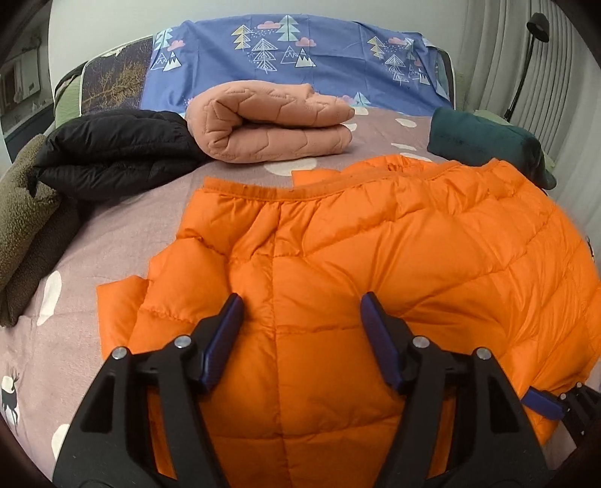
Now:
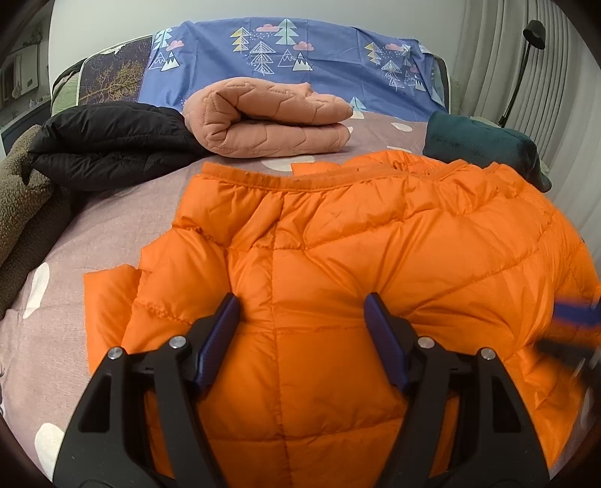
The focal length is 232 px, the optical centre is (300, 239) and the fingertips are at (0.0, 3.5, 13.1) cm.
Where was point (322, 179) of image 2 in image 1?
[315, 189]
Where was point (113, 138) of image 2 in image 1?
[117, 148]
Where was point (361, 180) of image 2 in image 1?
[352, 186]
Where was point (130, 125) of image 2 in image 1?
[133, 135]
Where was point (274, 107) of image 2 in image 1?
[274, 112]
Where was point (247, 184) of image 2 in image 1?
[245, 196]
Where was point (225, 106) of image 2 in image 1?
[226, 113]
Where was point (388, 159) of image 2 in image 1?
[385, 162]
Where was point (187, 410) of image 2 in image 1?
[190, 409]
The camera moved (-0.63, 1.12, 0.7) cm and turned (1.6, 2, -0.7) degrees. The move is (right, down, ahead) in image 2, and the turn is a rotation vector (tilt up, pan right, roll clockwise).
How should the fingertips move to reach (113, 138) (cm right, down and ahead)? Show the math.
Match in image 1: (117, 148)
Lens distortion: too large to triangulate
Depth by eye: about 17.4 cm
Right of the camera: about -20.7 cm
Down from the camera: about -11.2 cm
Offset = (right, down, depth) - fingertips = (-20.7, -11.2, 17.4) - (0.0, 3.5, 13.1) = (-20.7, -14.7, 4.3) cm
Would the fingertips close on that exact spot? no
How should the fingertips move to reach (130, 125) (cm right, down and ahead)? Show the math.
Match in image 1: (133, 135)
Lens distortion: too large to triangulate
Depth by eye: about 18.6 cm
Right of the camera: about -19.3 cm
Down from the camera: about -13.0 cm
Offset = (right, down, depth) - fingertips = (-19.3, -13.0, 18.6) - (0.0, 3.5, 13.1) = (-19.3, -16.5, 5.5) cm
Would the fingertips close on that exact spot? no
